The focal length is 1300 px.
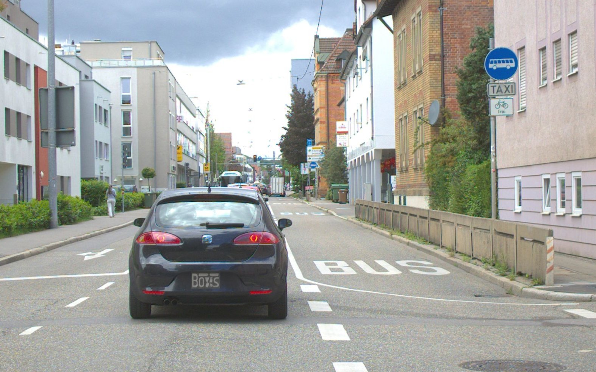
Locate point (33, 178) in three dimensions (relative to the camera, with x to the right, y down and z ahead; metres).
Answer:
(-13.92, -0.41, 68.08)

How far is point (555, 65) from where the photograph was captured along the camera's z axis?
26.3m

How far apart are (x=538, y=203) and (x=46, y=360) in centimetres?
1843

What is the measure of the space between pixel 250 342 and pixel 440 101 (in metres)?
31.8

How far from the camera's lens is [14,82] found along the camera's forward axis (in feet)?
203

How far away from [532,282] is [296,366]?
9194 millimetres

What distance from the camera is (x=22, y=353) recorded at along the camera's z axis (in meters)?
11.6

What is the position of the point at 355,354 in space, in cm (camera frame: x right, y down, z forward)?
(51, 149, 1158)

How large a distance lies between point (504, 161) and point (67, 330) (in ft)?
65.0

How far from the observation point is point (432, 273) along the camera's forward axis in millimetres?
22664

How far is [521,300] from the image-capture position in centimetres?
1820

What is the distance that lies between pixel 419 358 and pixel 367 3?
218ft

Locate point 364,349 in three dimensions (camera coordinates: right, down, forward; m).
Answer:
(0.61, 1.47, 11.78)

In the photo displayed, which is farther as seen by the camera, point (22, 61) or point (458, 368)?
point (22, 61)

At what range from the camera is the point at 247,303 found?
1319 cm

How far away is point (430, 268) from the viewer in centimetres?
2377

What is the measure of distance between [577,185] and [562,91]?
212 centimetres

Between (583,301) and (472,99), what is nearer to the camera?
(583,301)

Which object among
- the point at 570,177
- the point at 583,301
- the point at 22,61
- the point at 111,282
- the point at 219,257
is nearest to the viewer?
the point at 219,257

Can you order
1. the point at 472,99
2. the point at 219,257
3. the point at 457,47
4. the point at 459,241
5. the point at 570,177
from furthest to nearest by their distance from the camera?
the point at 457,47, the point at 472,99, the point at 459,241, the point at 570,177, the point at 219,257

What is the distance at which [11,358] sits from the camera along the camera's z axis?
37.0 ft

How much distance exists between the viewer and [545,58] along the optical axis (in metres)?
26.8

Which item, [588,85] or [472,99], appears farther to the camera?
[472,99]
